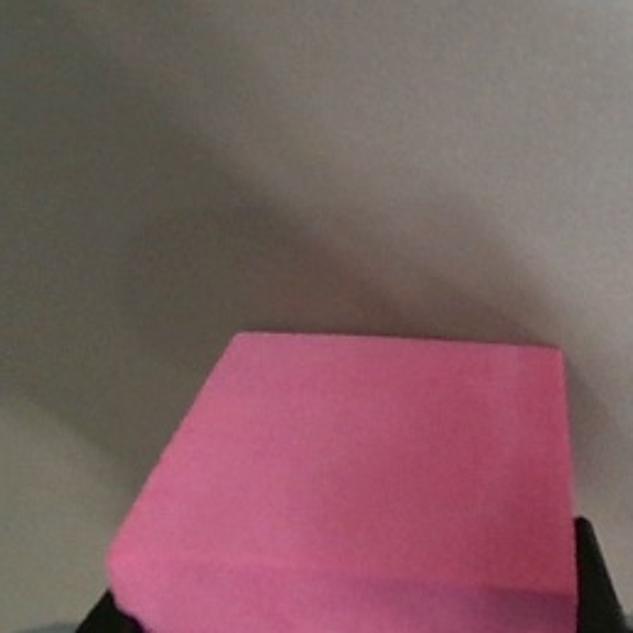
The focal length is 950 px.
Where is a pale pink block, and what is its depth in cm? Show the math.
Location: (344, 553)
Edges: (109, 565), (572, 565)
Span in the image = 572 - 109 = 463 px
Real span ≈ 5.6 cm
Distance from the camera = focal length * real span / span in the image = 950 * 5.6 / 463 = 11.5 cm
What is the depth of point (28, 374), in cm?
18.1
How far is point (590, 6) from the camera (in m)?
0.142
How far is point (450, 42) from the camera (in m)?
0.147
